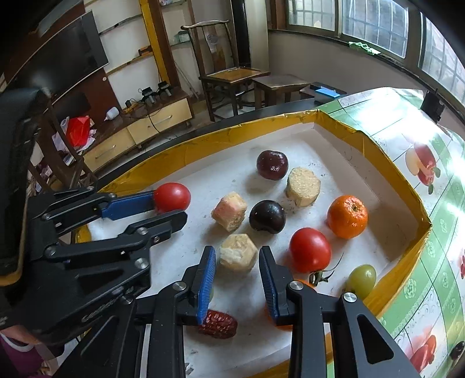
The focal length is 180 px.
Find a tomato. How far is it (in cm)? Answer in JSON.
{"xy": [170, 196], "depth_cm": 13.9}
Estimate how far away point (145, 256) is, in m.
0.090
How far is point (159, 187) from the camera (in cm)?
14.3
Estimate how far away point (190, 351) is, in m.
0.100
